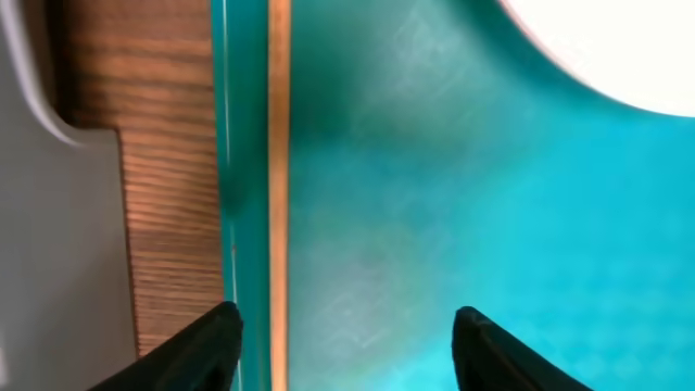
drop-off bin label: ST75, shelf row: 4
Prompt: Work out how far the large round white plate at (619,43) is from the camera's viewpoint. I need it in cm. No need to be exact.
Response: 12 centimeters.

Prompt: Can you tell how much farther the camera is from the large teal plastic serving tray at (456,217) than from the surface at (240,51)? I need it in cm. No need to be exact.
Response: 2 centimeters.

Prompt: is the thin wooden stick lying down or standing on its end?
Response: it's lying down.

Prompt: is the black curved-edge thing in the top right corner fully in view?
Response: the thing in the top right corner is white, not black, and it's only partly in view.

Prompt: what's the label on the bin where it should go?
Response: the drop-off bin label is ST75.

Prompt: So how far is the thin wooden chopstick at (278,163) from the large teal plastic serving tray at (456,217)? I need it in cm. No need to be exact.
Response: 7 centimeters.

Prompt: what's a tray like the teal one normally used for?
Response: carrying or holding things

